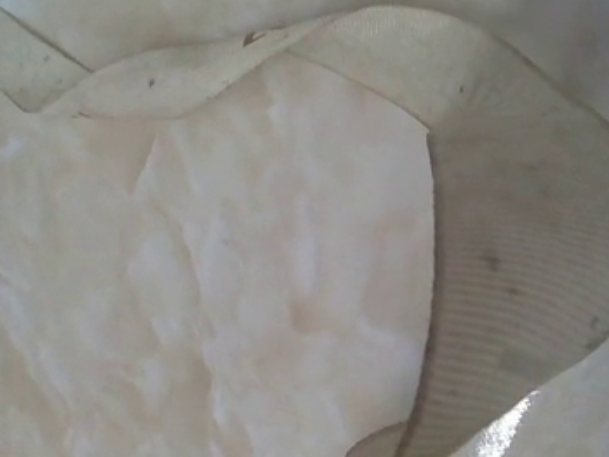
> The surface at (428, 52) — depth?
16.6 cm
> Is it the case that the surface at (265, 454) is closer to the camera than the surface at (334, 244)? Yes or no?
no
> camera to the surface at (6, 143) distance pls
24.6 cm
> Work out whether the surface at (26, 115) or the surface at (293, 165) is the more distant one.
the surface at (26, 115)
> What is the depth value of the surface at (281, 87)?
18.9 cm
